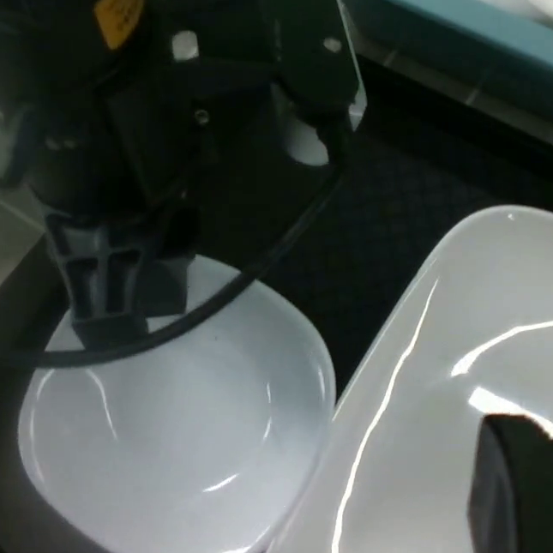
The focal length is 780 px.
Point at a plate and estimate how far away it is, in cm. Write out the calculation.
Position in the image: (171, 437)
Endpoints: (49, 503), (334, 388)
Apparent size = sqrt((334 - 49)^2 + (503 - 388)^2) = 307 px
Physical size: about 13.9 cm
Distance = focal length * physical size / apparent size = 780 * 13.9 / 307 = 35.3 cm
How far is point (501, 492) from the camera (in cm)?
9.1
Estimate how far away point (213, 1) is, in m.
0.236
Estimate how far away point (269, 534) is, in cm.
32.5
